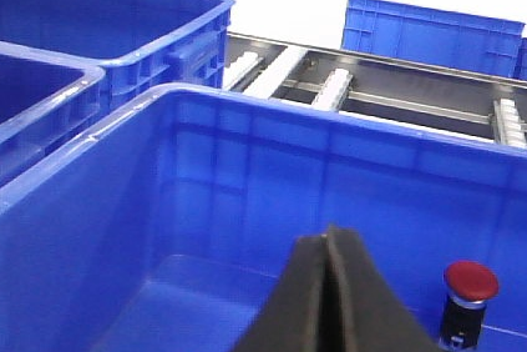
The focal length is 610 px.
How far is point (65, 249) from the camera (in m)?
0.361
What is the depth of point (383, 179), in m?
0.459
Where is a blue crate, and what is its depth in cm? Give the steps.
Location: (395, 30)
Edge pixels: (345, 22), (518, 50)
Apparent size = √((518 − 345)² + (50 − 22)²) = 175 px
Physical size ≈ 32.1 cm
Distance = focal length × physical size / apparent size = 610 × 32.1 / 175 = 111.9 cm
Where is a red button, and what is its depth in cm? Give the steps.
Location: (472, 281)
Edge pixels: (446, 281), (497, 281)
Apparent size = 497 − 446 = 51 px
Physical size ≈ 3.6 cm
Distance = focal length × physical size / apparent size = 610 × 3.6 / 51 = 43.1 cm
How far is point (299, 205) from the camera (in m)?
0.482
